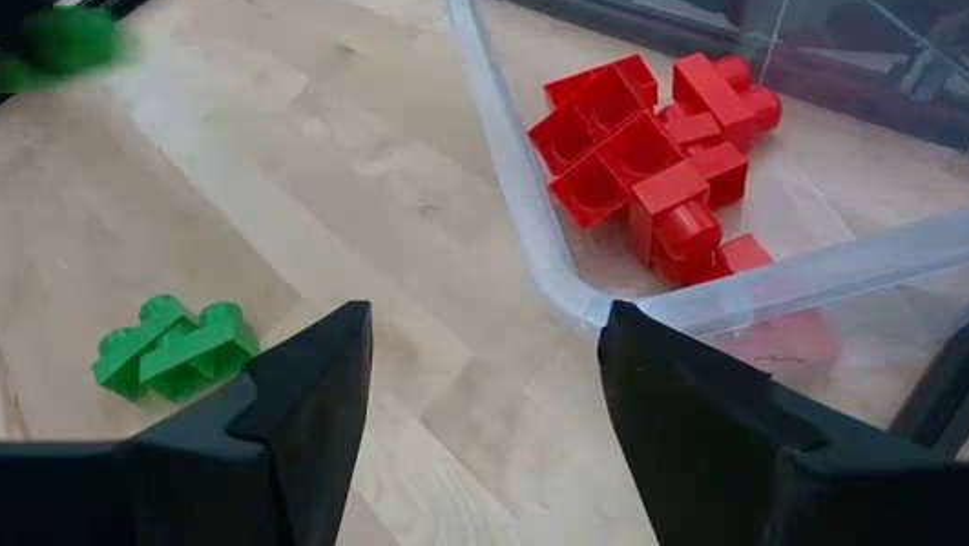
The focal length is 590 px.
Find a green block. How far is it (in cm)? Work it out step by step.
Pixel: (199, 355)
Edge pixels: (141, 383), (247, 326)
Size in pixels = √((247 - 141)² + (383 - 326)²) = 120 px
Actual size ≈ 6.8 cm
Distance = focal length · actual size / size in pixels = 590 · 6.8 / 120 = 33.4 cm
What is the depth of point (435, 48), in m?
0.508
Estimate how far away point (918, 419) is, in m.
0.235
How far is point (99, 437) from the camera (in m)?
0.367
